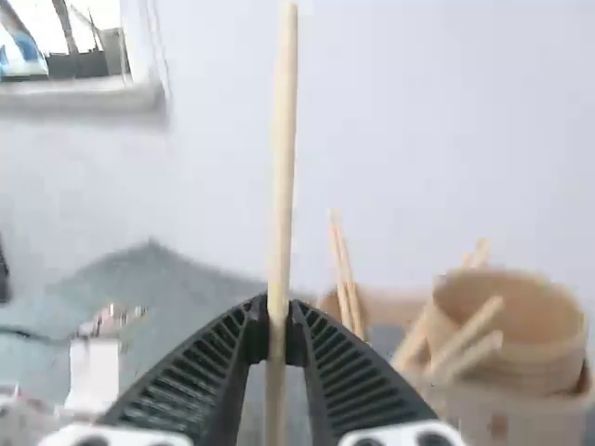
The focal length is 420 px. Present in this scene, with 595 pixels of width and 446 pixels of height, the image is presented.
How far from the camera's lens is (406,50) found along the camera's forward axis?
1.361ft

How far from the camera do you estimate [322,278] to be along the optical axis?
576mm

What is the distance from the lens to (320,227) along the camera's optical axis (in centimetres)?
54.8

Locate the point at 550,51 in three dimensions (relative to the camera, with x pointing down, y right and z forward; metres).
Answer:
(-0.144, 0.205, 0.352)

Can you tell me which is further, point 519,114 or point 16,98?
point 16,98

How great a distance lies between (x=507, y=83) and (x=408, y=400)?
0.37m

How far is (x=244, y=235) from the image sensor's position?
0.64 meters

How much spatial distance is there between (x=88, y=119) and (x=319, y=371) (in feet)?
2.57

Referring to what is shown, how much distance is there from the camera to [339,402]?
0.08 m

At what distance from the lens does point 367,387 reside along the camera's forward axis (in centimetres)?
8.8

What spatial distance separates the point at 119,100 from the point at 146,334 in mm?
377

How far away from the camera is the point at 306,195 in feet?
1.78

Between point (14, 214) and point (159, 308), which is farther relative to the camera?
point (14, 214)

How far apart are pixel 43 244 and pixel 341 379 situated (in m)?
1.12

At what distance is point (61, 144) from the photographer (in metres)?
0.81

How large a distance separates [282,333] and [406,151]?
1.203 feet

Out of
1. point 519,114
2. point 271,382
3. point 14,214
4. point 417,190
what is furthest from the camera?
point 14,214

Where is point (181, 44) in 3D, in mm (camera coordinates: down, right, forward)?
(-244, -169, 571)

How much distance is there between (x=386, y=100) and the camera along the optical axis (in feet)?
1.46

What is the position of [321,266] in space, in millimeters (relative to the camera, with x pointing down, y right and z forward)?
(58, 20, 569)

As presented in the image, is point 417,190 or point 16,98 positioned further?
point 16,98

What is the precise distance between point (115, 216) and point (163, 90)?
302 mm

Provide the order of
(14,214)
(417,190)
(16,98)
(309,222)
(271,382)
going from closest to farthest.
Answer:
(271,382) → (417,190) → (309,222) → (16,98) → (14,214)
